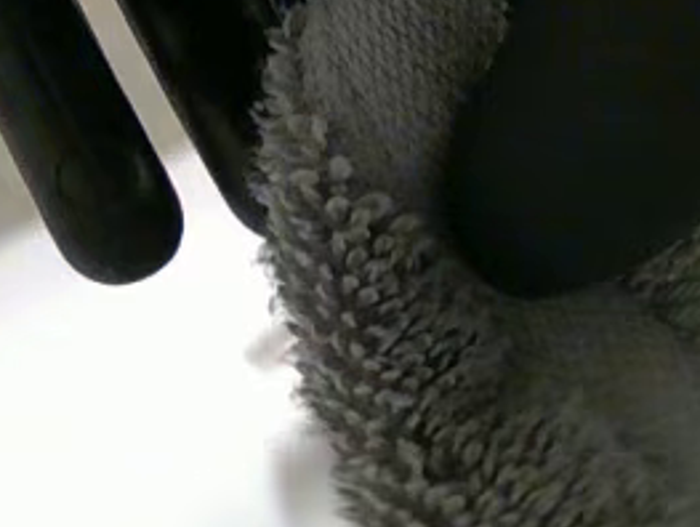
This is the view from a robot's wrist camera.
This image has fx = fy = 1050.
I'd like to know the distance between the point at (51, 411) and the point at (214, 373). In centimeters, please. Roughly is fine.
About 7 centimeters.
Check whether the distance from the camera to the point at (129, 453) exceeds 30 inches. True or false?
False
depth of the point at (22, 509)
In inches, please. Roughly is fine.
It's 14 inches away.
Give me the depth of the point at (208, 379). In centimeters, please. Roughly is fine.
I'd say 40 centimeters.
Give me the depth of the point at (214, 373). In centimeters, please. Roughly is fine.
I'd estimate 40 centimeters.
